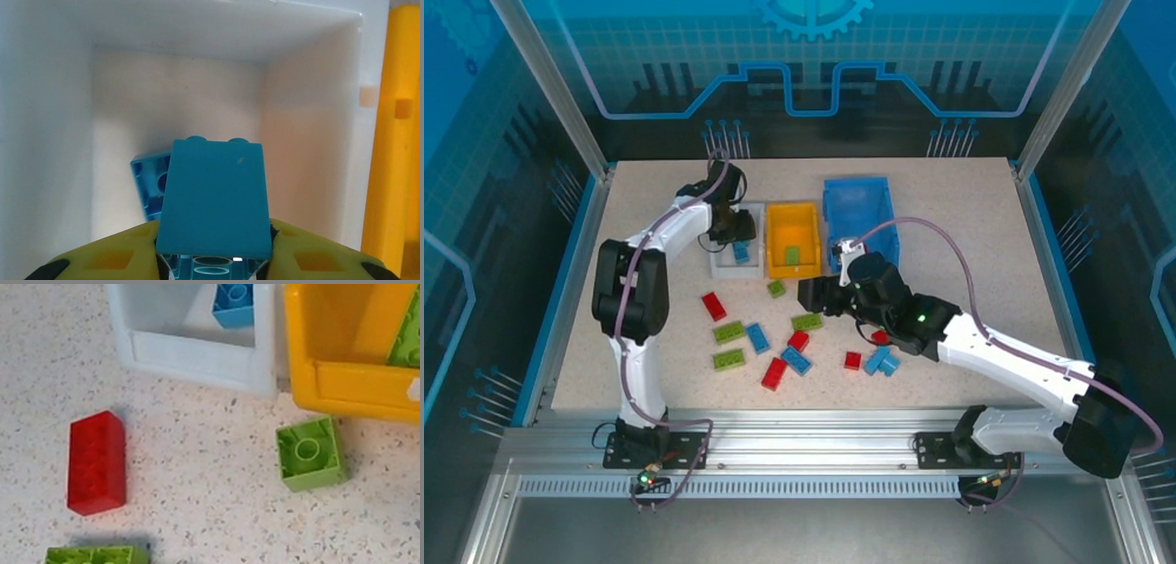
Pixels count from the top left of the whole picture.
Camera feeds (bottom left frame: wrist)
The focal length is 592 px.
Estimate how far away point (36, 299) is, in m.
0.54
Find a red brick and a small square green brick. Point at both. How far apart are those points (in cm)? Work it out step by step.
Red brick: pixel (97, 460), depth ~ 38.4 cm
Small square green brick: pixel (309, 451), depth ~ 32.0 cm
Gap in the image plane ~ 12.3 cm
Depth gap = 38.4 - 32.0 = 6.4 cm
Total distance = sqrt(gap in the image plane**2 + depth gap**2) = sqrt(12.3**2 + 6.4**2) = 13.9 cm
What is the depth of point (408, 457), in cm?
30.8
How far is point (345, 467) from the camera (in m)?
0.32
